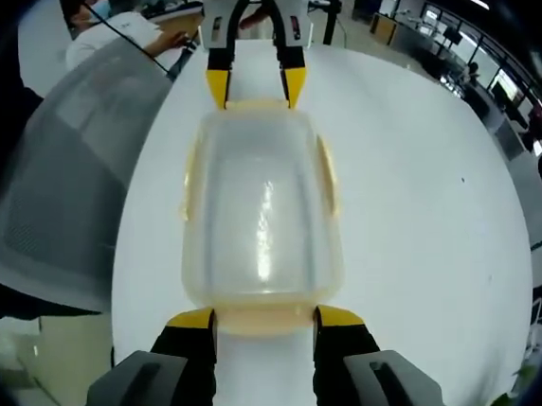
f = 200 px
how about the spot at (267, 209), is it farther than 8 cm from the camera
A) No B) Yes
B)
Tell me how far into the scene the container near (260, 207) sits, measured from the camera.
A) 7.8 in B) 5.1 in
A)
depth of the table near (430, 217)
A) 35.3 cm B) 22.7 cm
B)
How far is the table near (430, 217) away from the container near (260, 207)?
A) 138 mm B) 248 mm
B)
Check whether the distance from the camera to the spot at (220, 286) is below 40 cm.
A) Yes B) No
A)
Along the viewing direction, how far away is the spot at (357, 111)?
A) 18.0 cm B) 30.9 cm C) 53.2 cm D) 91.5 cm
B)
